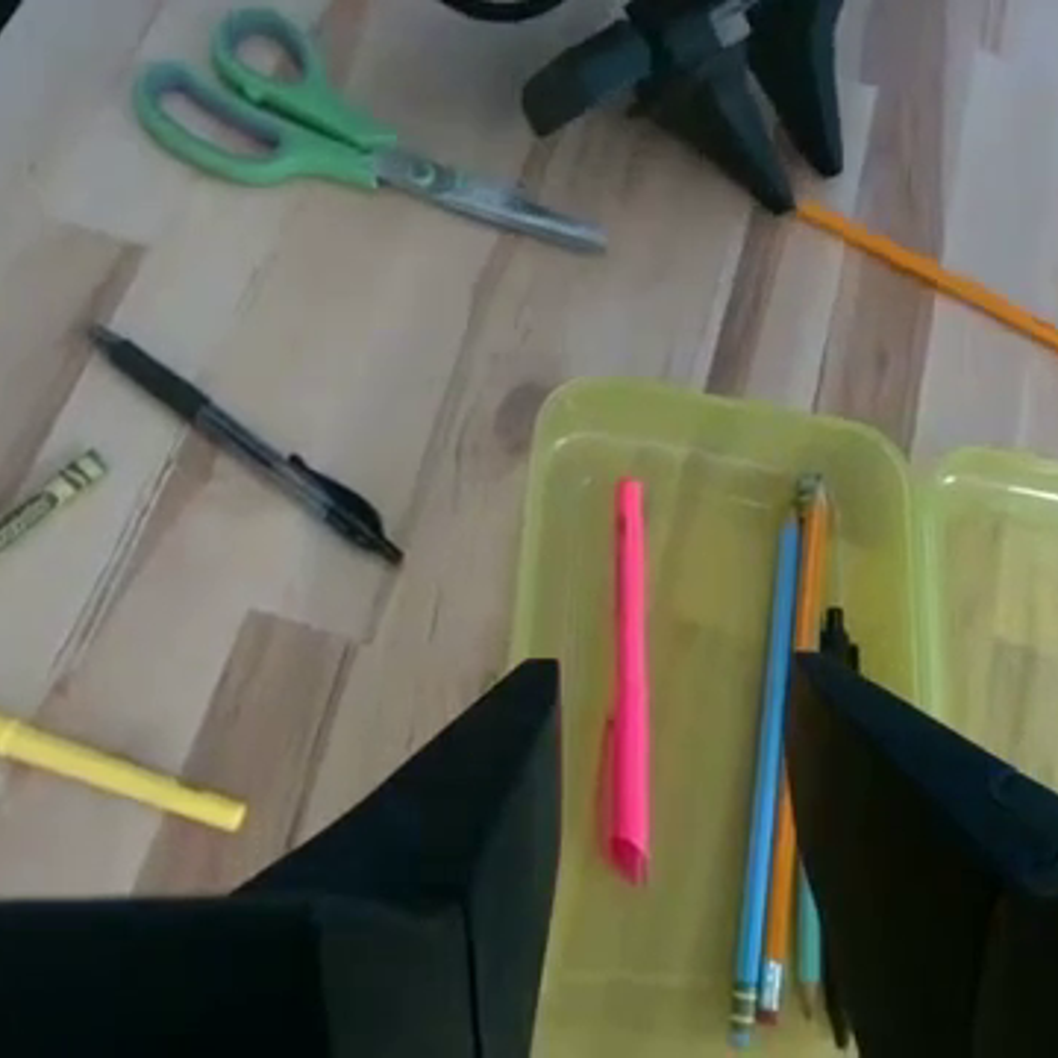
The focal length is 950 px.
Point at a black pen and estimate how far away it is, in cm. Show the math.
Location: (245, 442)
Opposite edges: (95, 344), (398, 547)
Size in pixels = √((398 − 95)² + (547 − 344)²) = 365 px
Real size ≈ 13.2 cm
Depth = focal length × real size / size in pixels = 950 × 13.2 / 365 = 34.4 cm
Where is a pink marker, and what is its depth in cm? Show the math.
Location: (627, 677)
Opposite edges: (627, 477), (627, 880)
Size in pixels = 880 − 477 = 403 px
Real size ≈ 13.9 cm
Depth = focal length × real size / size in pixels = 950 × 13.9 / 403 = 32.8 cm
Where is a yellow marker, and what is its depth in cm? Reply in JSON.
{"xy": [19, 745], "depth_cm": 29.0}
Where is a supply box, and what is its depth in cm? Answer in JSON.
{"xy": [695, 474], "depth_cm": 36.1}
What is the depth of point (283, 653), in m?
0.32
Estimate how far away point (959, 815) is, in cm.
6.6
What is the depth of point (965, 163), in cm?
43.7
